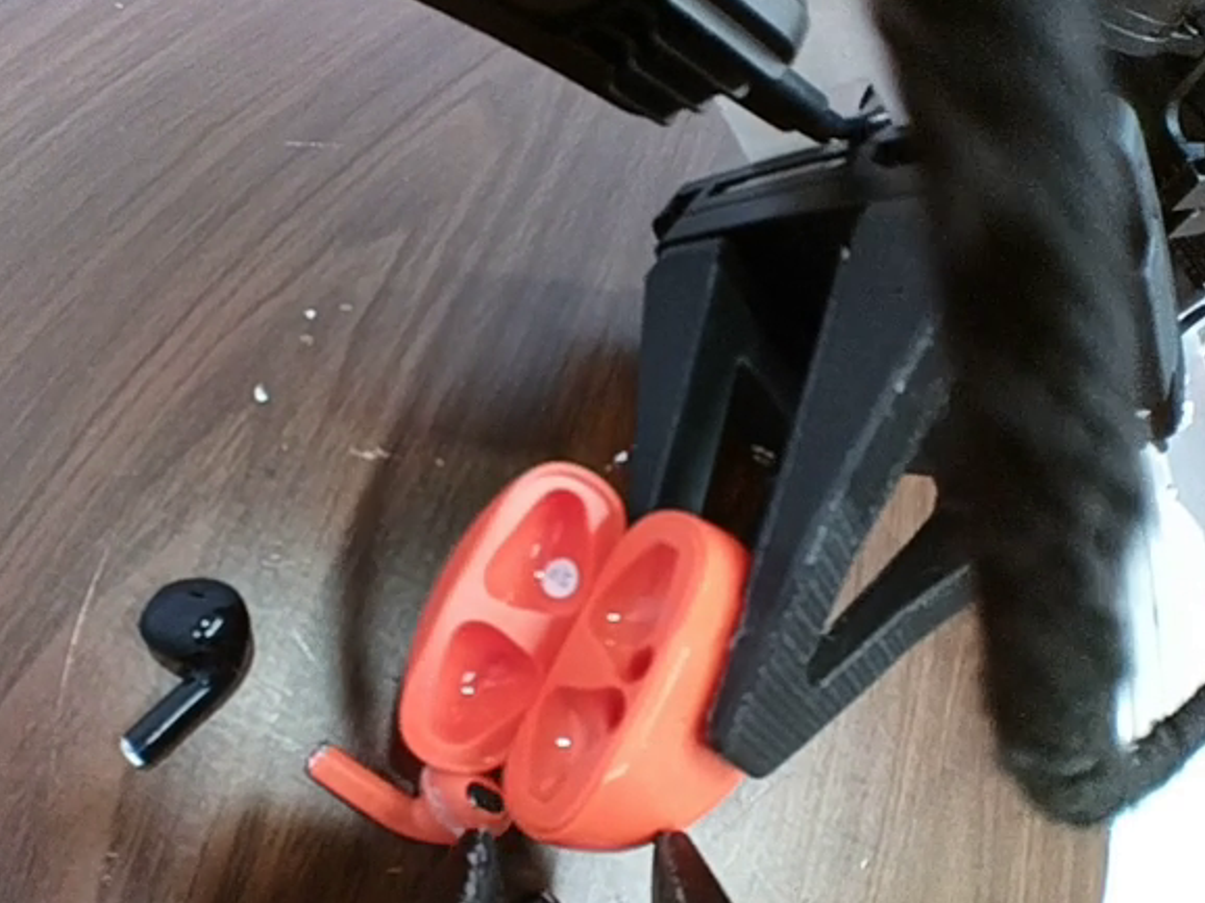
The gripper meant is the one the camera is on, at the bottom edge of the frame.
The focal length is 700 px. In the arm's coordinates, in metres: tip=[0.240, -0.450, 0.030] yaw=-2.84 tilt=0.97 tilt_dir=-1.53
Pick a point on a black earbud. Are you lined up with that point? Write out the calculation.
Black earbud: at (197, 632)
Going straight down, the gripper lands at: (575, 862)
Gap right in the image ≈ -0.059 m
Gap up in the image ≈ 0.029 m
Image right, in the arm's axes = (cos(yaw), sin(yaw)) = (cos(-2.84), sin(-2.84)) = (-0.955, -0.297)
Image up, in the arm's axes = (-sin(yaw), cos(yaw)) = (0.297, -0.955)
Move = gap right * image right + gap up * image up = -0.059 * (-0.955, -0.297) + 0.029 * (0.297, -0.955) = (0.065, -0.010) m
Target = tip + move = (0.240, -0.450) + (0.065, -0.010) = (0.305, -0.460) m
Length of the move = sqrt(0.065^2 + (-0.010)^2) = 0.066 m
Lined up (within 0.02 m)? 0.066 >= 0.02, so no
